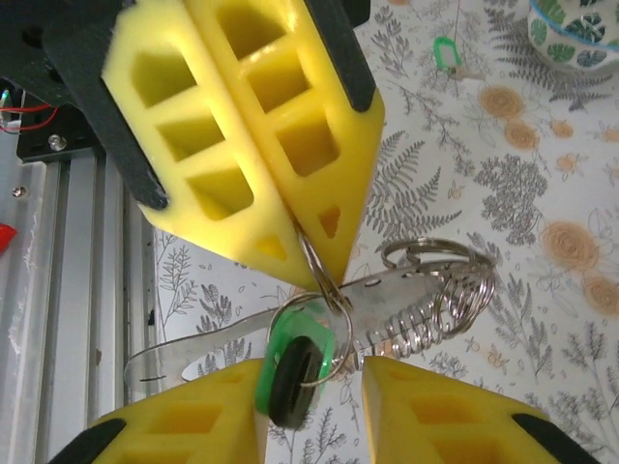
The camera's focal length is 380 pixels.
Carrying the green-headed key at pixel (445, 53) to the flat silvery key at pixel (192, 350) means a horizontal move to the left in the frame.
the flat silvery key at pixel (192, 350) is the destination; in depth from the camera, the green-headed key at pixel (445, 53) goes closer
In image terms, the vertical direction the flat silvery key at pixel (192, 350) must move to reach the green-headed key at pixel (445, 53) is up.
